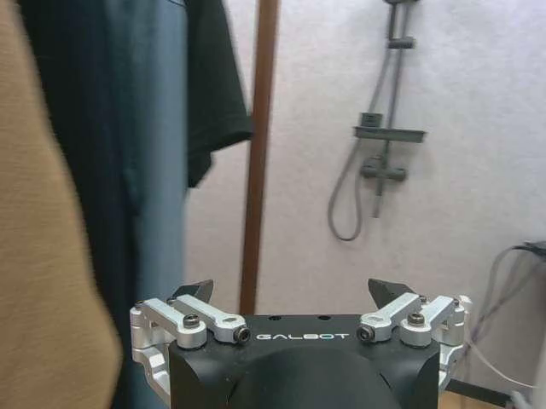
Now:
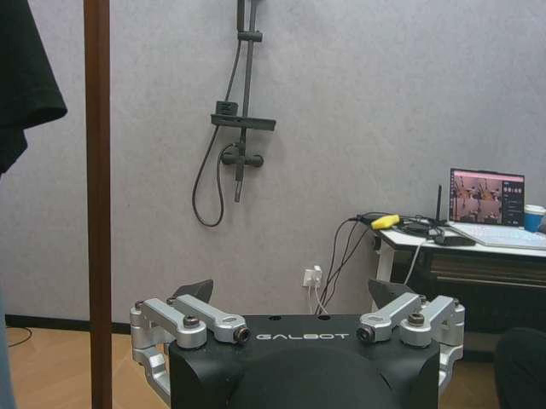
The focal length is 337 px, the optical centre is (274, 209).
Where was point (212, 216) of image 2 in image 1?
[348, 230]
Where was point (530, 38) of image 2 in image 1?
out of view
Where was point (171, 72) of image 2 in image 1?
[316, 87]
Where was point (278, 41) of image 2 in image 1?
[432, 45]
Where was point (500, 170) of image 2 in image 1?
out of view
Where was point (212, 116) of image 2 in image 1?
[355, 128]
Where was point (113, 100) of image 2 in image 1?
hidden
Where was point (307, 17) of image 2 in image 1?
[470, 15]
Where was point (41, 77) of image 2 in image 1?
moved
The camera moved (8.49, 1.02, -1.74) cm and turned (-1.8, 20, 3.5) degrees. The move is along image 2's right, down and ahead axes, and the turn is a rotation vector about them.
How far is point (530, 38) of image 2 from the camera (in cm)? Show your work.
In image 1: out of view, so can't triangulate
Estimated depth: about 146.2 cm
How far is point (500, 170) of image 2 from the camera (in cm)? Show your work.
In image 1: out of view, so can't triangulate
Estimated depth: about 156.7 cm
